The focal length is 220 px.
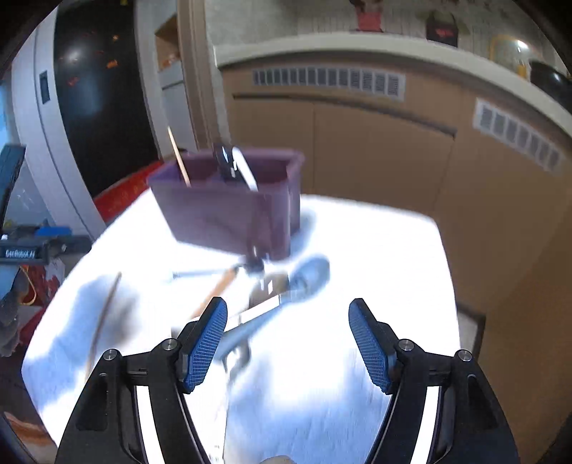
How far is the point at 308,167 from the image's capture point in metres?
0.801

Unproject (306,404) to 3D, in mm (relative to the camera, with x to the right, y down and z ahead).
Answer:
(17, 139, 150)

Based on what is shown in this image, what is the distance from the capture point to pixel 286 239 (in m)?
0.244

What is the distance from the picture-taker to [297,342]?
19.4cm

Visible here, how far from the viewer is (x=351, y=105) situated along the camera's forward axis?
535 millimetres

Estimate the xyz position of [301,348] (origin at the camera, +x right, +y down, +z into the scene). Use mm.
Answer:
(14, 100, 190)

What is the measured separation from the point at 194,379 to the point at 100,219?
103.4 cm

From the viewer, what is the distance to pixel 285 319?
0.696 ft

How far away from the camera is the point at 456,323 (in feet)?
0.602

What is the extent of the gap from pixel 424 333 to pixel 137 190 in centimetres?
206.3

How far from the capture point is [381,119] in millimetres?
502

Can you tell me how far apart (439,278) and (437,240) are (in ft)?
0.255

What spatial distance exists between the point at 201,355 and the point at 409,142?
0.638m

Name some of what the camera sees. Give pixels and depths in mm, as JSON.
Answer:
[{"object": "dark utensil", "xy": [223, 160], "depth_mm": 242}, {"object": "metal spoon", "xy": [309, 272], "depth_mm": 232}]

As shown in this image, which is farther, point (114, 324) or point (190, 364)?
point (114, 324)

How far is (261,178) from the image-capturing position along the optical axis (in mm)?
267

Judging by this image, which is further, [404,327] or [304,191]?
[304,191]

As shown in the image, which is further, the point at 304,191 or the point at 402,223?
the point at 304,191
